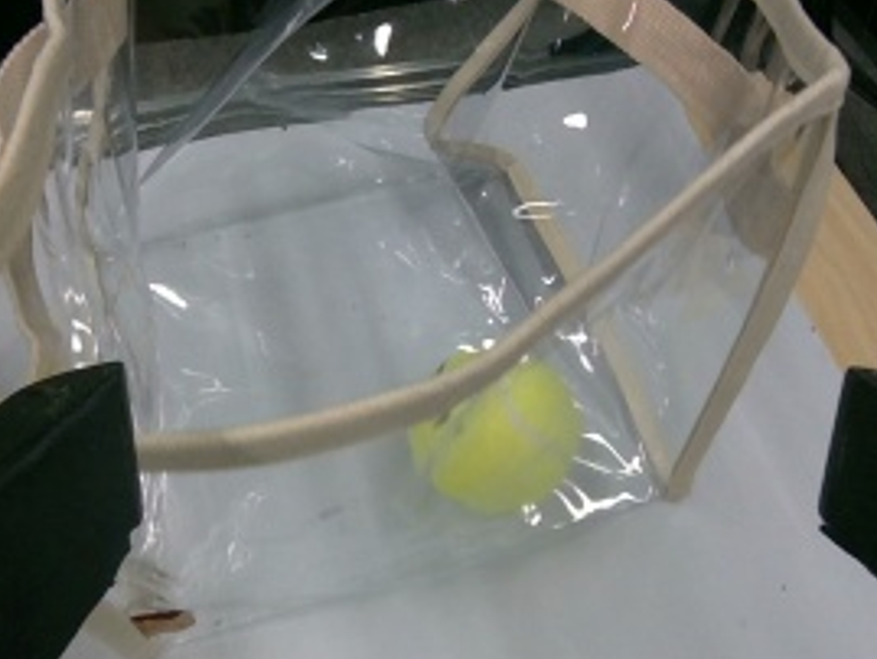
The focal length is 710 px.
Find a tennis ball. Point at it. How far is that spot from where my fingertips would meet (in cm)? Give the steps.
Where the fingertips would meet: at (475, 386), depth ≈ 11.2 cm
Tennis ball: at (493, 451), depth ≈ 27.6 cm
Ahead = object depth − fingertip depth = 27.6 − 11.2 = 16.4 cm
Right of the fingertips ≈ 2.0 cm
Down from the fingertips ≈ 3.5 cm
Straight-line distance = √(ahead² + right² + down²) = √(16.4² + 2.0² + 3.5²) = 16.9 cm
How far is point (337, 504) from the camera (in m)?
0.32
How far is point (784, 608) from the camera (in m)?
0.31
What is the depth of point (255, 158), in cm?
39.3
